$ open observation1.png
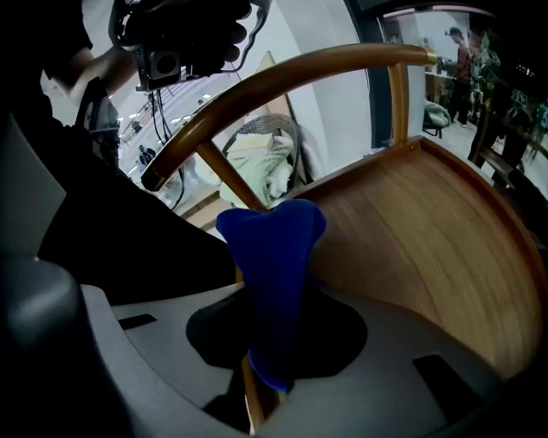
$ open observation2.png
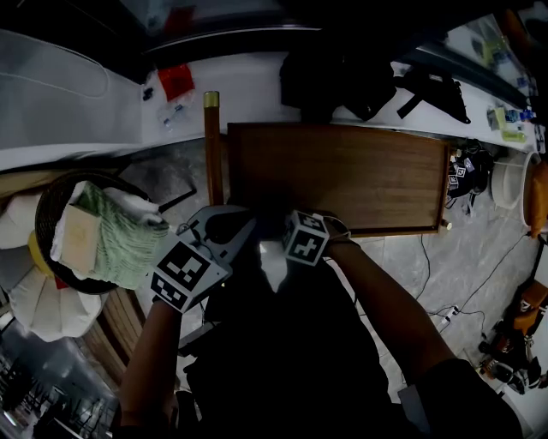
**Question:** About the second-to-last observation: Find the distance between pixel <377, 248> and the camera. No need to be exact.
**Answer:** around 9 cm

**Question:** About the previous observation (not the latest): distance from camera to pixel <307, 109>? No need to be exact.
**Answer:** around 45 cm

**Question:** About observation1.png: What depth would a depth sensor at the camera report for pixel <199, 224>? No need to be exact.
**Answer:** around 145 cm

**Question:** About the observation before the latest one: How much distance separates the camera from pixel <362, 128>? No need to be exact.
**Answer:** around 43 cm

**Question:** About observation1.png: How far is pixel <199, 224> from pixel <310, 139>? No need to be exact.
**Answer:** around 144 cm

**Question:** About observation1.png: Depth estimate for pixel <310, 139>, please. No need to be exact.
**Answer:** around 64 cm

